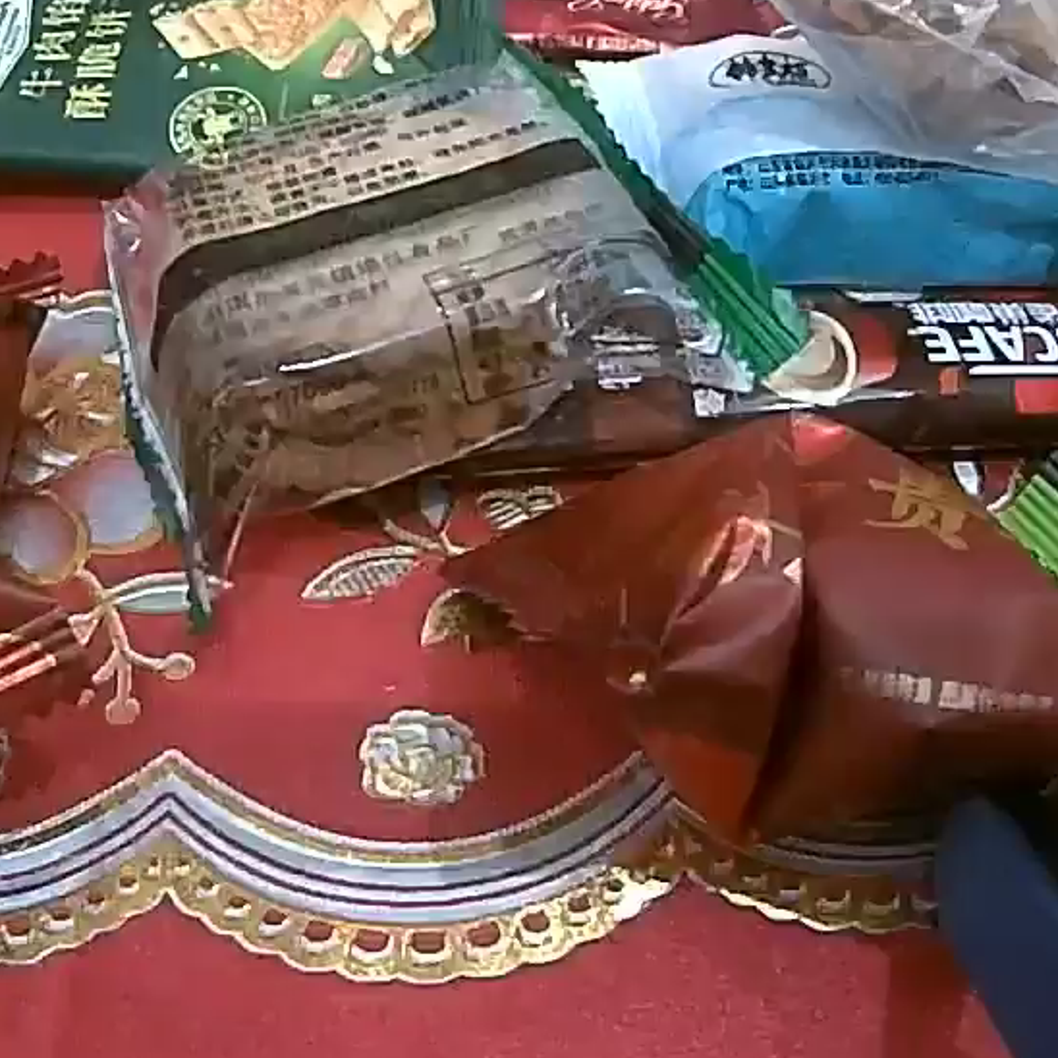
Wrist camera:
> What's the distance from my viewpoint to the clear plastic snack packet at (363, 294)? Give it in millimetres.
120 mm.
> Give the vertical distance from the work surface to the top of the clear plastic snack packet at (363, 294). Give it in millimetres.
30 mm.
